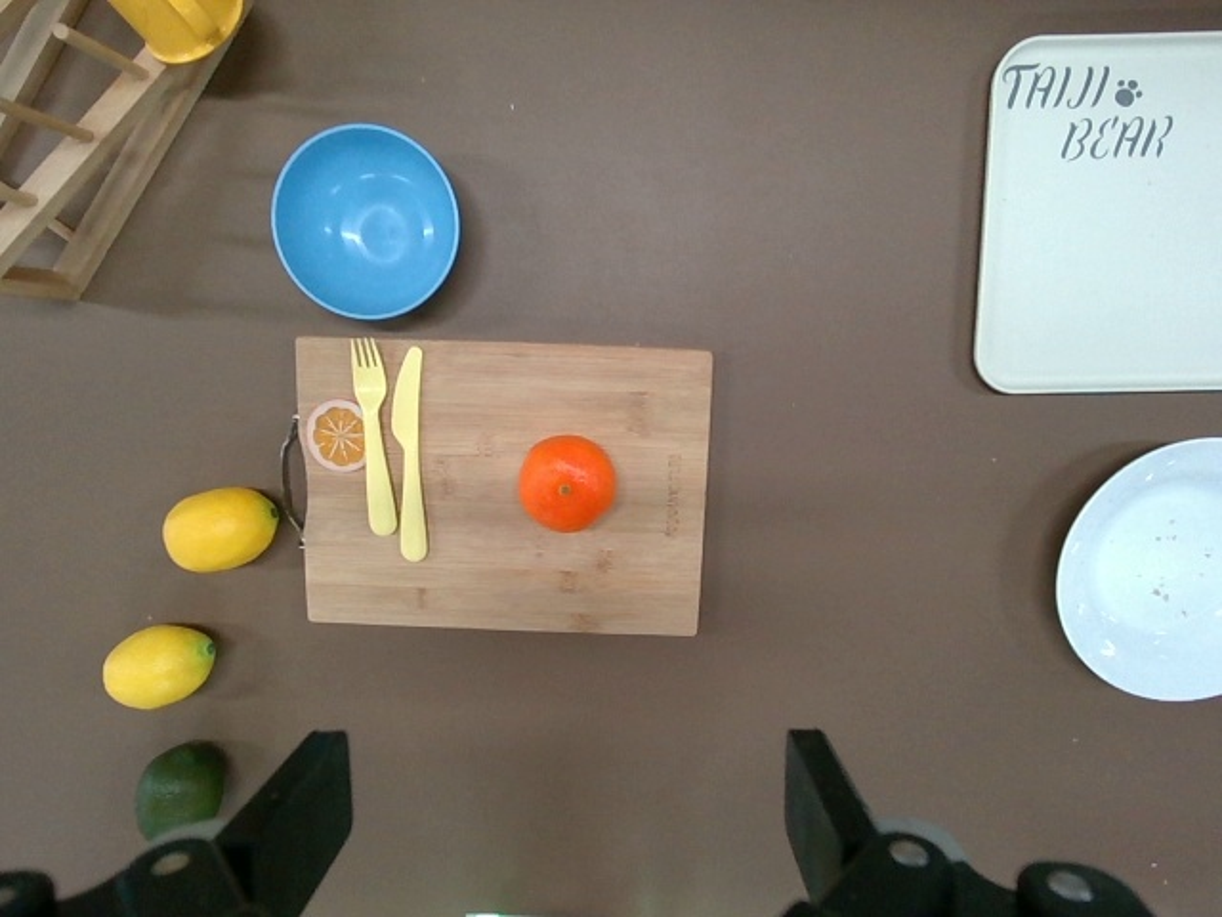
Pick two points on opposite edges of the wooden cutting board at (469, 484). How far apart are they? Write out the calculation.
Physical size ≈ 32.5 cm
Edges: (305, 480), (704, 492)
Size in the image = √((704 - 305)² + (492 - 480)²) = 399 px
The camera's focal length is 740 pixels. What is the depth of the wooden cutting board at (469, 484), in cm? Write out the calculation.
Distance from the camera = focal length × physical size / size in the image = 740 × 32.5 / 399 = 60.3 cm
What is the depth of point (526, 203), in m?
0.575
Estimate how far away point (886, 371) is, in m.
0.597
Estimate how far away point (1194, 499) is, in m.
0.612
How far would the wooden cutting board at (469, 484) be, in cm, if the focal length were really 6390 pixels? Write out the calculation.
Distance from the camera = focal length × physical size / size in the image = 6390 × 32.5 / 399 = 520.5 cm
